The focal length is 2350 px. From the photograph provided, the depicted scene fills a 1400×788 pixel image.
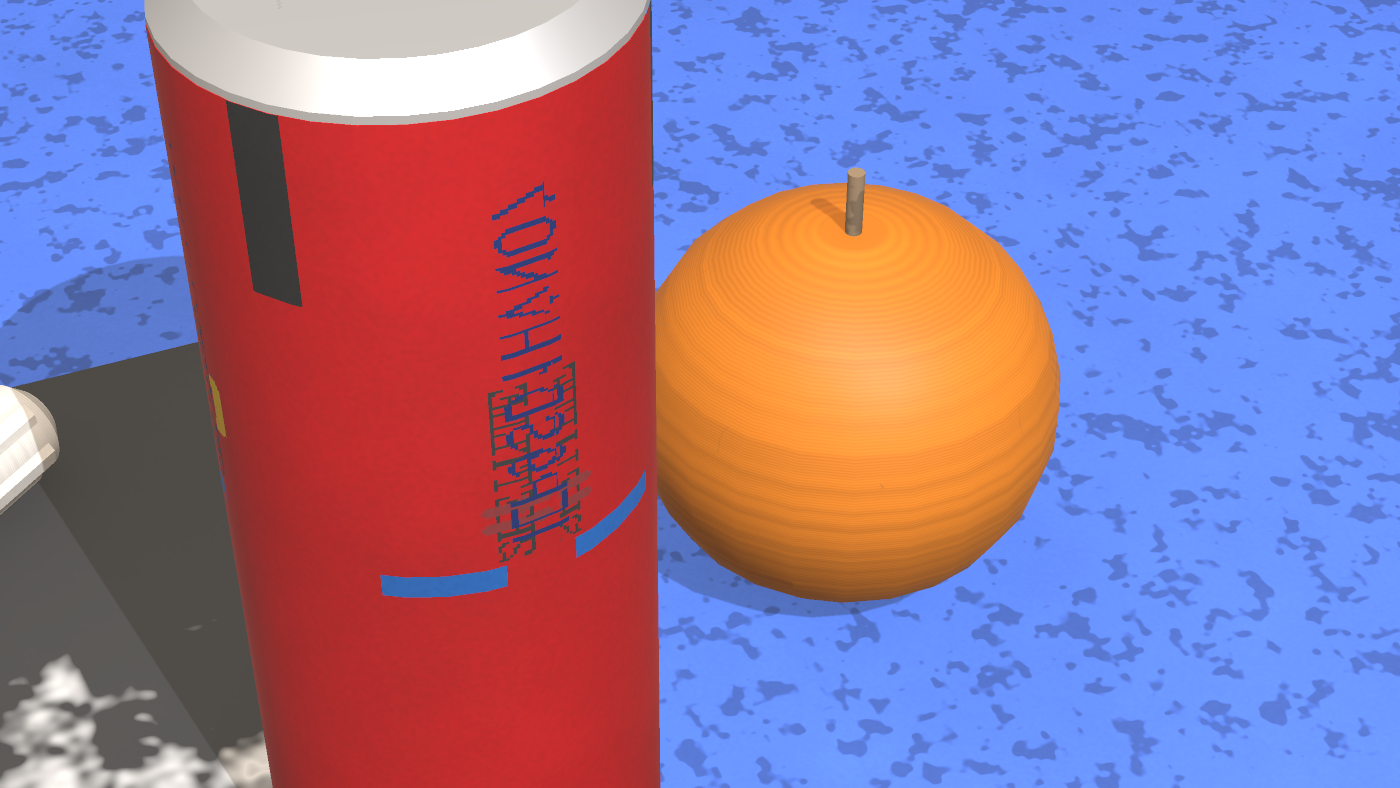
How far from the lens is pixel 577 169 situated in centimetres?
24.1

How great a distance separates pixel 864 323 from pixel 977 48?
0.181 metres

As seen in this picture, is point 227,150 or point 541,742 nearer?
point 227,150

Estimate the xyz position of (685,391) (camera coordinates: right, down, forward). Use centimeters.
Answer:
(-0.2, 0.0, 33.7)

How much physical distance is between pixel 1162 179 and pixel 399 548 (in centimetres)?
23.7

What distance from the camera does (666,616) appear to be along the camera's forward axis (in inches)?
14.28

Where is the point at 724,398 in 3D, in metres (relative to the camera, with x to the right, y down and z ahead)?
(0.003, 0.001, 0.332)

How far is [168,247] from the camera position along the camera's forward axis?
438mm

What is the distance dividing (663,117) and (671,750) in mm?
170

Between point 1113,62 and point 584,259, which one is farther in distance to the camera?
point 1113,62

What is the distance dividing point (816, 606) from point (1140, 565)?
0.172ft

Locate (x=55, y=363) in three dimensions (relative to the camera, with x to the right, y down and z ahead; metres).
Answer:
(-0.113, -0.005, 0.411)

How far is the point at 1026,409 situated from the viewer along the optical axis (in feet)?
1.106

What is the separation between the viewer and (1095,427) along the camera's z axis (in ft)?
1.306

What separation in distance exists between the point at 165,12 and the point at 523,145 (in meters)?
0.040

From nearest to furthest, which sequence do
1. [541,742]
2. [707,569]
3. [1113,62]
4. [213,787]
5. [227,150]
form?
[227,150], [541,742], [213,787], [707,569], [1113,62]

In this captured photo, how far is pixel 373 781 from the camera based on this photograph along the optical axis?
0.950 ft

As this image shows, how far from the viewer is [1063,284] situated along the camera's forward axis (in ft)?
1.409

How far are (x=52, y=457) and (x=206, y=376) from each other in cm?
11.7

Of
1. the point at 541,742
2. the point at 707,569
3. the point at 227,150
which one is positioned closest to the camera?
the point at 227,150

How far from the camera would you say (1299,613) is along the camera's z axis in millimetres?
364

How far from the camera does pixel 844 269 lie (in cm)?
33.3

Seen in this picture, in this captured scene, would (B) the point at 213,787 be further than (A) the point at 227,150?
Yes
